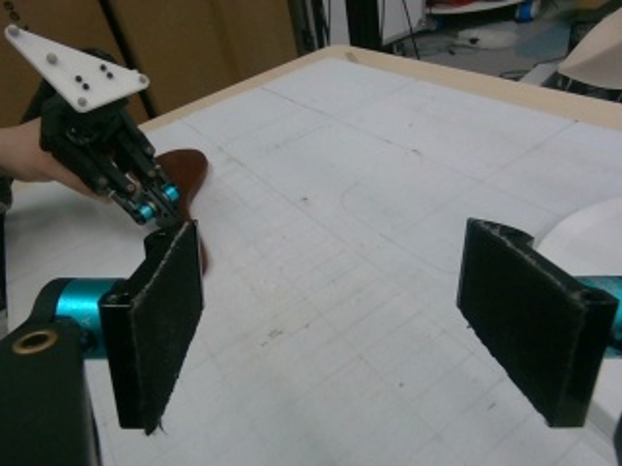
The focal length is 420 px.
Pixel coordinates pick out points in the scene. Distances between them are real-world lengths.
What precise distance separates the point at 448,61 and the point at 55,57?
2397mm

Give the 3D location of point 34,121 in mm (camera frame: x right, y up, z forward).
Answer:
(-245, 99, 358)

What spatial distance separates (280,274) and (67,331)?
0.812ft

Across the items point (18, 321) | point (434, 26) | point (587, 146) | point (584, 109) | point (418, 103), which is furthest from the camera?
point (434, 26)

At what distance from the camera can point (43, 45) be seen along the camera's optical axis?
0.282m

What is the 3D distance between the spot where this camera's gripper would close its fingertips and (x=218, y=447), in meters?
0.158

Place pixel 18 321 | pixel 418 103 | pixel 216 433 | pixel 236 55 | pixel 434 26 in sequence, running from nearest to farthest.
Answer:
1. pixel 216 433
2. pixel 18 321
3. pixel 418 103
4. pixel 236 55
5. pixel 434 26

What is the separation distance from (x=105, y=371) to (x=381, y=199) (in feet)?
0.801

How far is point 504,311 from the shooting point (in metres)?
0.090

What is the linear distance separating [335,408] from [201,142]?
0.382m

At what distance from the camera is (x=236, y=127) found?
530 mm

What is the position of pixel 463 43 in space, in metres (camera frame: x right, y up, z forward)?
(0.881, 1.100, 2.488)

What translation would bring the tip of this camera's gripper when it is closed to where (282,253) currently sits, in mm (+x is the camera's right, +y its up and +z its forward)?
(-25, -9, 214)

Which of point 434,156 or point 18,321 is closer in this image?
point 18,321

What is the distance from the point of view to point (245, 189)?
1.341ft

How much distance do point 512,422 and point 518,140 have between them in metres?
0.270

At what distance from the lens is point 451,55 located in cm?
239.2

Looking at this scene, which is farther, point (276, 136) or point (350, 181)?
point (276, 136)

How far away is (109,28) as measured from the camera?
5.482ft

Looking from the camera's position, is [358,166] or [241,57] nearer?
[358,166]

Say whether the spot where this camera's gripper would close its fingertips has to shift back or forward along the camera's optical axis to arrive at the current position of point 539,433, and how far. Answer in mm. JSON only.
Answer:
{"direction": "forward", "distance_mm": 86}

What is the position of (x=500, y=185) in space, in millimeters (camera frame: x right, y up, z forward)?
(150, 38, 344)

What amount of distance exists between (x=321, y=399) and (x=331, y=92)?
0.429 m

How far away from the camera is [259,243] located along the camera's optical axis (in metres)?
0.342

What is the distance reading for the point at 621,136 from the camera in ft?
1.206

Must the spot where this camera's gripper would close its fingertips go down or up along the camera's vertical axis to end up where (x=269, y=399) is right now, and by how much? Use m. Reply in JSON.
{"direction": "down", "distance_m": 0.086}

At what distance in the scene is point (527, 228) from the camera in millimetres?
302
